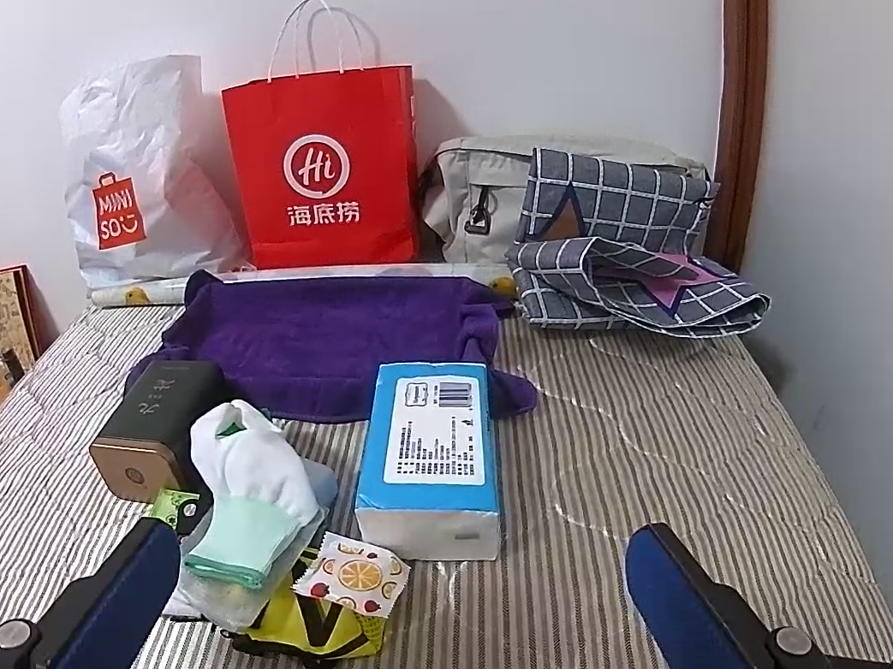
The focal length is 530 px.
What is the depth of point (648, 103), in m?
0.65
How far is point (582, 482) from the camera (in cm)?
39.9
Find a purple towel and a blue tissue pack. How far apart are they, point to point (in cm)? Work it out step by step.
Purple towel: pixel (300, 349), depth ≈ 56.4 cm
Blue tissue pack: pixel (428, 500), depth ≈ 31.8 cm
Offset across the image ≈ 16.4 cm
Depth offset = 56.4 - 31.8 = 24.6 cm
Distance = √(offset across the image² + depth offset²) = √(16.4² + 24.6²) = 29.6 cm
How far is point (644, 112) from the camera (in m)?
0.66
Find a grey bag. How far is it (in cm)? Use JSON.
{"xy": [476, 194], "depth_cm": 64.5}
